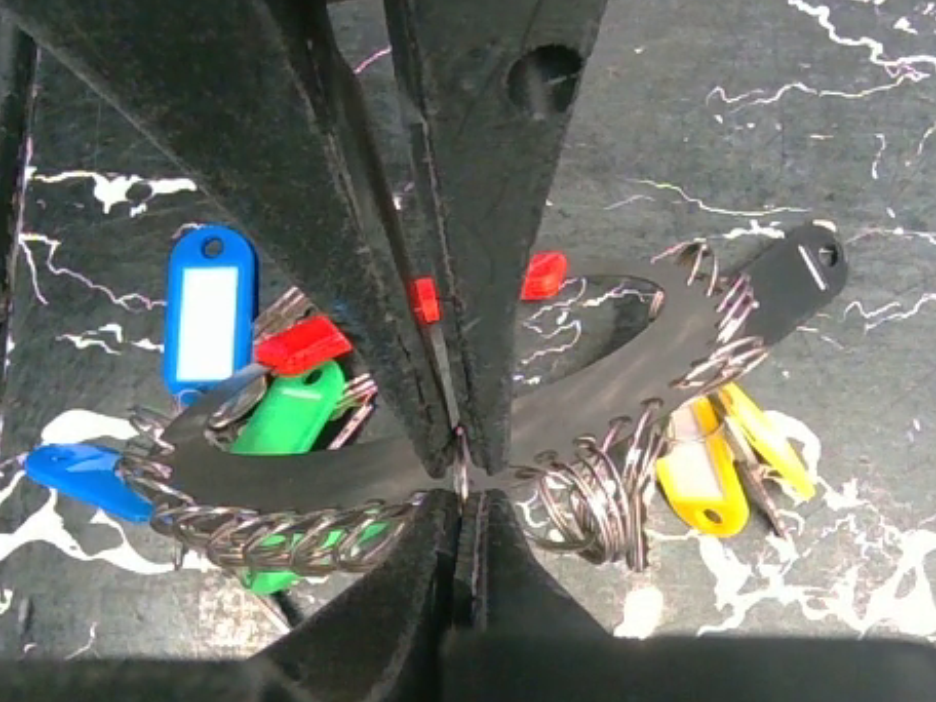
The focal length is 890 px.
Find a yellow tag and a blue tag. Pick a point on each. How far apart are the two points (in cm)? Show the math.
Yellow tag: at (766, 440), depth: about 23.0 cm
Blue tag: at (210, 317), depth: about 22.8 cm
Difference across the image: about 14.6 cm
Depth difference = 23.0 - 22.8 = 0.2 cm
Total distance = sqrt(difference across the image^2 + depth difference^2) = sqrt(14.6^2 + 0.2^2) = 14.6 cm
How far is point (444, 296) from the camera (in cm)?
11.6
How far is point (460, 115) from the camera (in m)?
0.089
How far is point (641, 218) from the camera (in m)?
0.243
